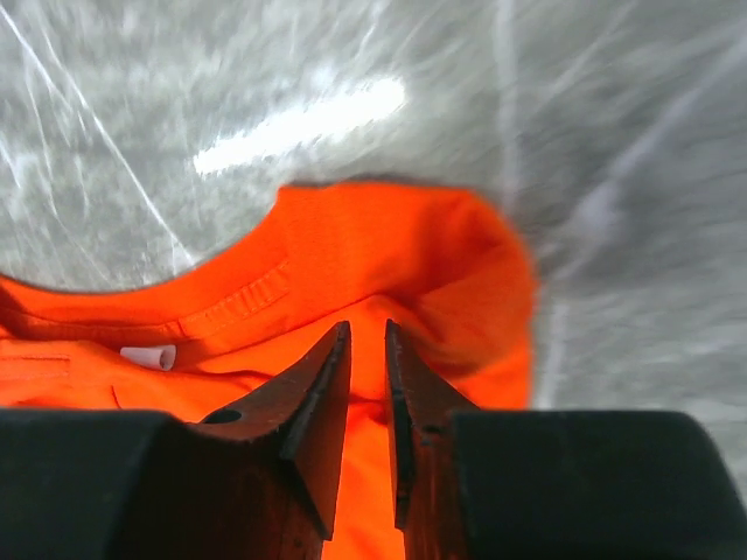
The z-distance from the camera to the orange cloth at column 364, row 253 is 6.2 inches.
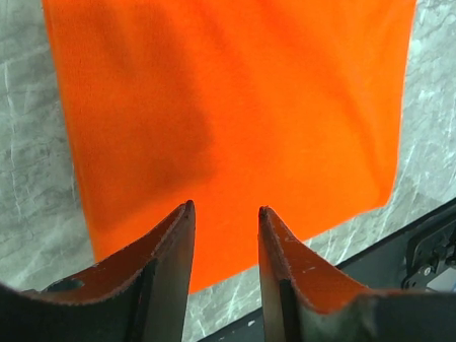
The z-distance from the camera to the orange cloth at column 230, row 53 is 7.7 inches.
